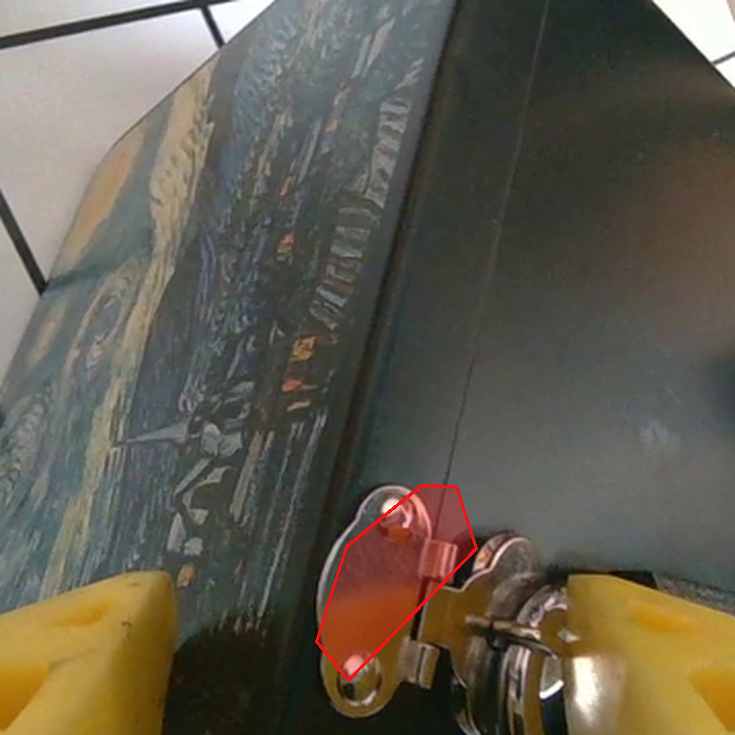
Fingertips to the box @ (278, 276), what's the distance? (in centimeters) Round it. 5 centimetres.
